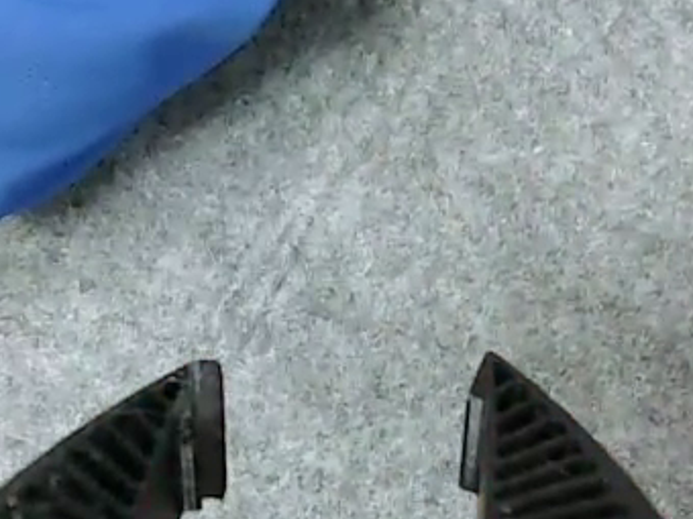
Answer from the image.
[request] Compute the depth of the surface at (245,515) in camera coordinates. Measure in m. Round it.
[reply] 0.24 metres.
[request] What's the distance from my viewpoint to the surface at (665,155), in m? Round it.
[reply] 0.24 metres.
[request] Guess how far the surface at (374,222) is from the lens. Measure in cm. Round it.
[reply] 24 centimetres.
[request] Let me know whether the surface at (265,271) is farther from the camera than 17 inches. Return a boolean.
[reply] False
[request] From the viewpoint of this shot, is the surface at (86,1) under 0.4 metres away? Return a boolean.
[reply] True
